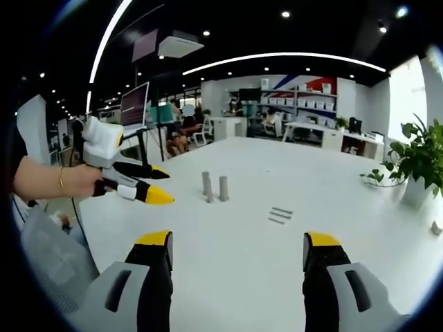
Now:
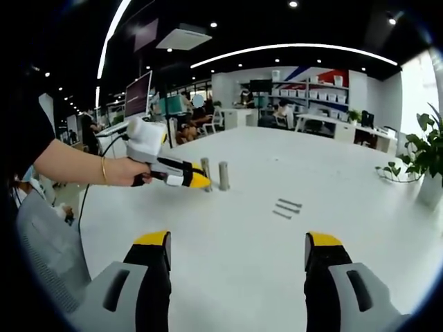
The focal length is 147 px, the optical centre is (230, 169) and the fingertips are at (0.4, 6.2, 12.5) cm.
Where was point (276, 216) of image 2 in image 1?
[271, 222]
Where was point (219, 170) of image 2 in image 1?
[220, 183]
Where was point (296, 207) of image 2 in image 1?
[288, 213]
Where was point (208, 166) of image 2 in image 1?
[209, 179]
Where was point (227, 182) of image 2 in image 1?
[226, 194]
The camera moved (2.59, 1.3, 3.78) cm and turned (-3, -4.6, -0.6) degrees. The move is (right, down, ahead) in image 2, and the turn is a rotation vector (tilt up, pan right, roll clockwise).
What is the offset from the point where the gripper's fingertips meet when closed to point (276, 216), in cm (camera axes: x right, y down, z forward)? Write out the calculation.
Match in image 1: (271, 222)
Lens distortion: small
Corrected for the turn = (271, 222) rotated by (3, 4.6, 0.6) degrees = (283, 215)
Disparity in x = 283 - 276 = 7 px, too small to triangulate
Depth: about 25.1 cm
Right of the camera: about 8.3 cm
Down from the camera: about 8.7 cm
From the fingertips = (right, down, depth) - fingertips = (8.3, 8.7, 25.1) - (0.4, 6.2, 12.5) = (7.9, 2.5, 12.6) cm
Is that point where the fingertips would close? no
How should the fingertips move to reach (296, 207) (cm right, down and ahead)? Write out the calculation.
Match in image 1: (288, 213)
Lens distortion: small
Corrected for the turn = (288, 213) rotated by (3, 4.6, 0.6) degrees = (301, 207)
Disparity in x = 301 - 296 = 5 px, too small to triangulate
Depth: about 26.8 cm
Right of the camera: about 13.2 cm
Down from the camera: about 7.7 cm
From the fingertips = (right, down, depth) - fingertips = (13.2, 7.7, 26.8) - (0.4, 6.2, 12.5) = (12.8, 1.5, 14.3) cm
Is that point where the fingertips would close? no
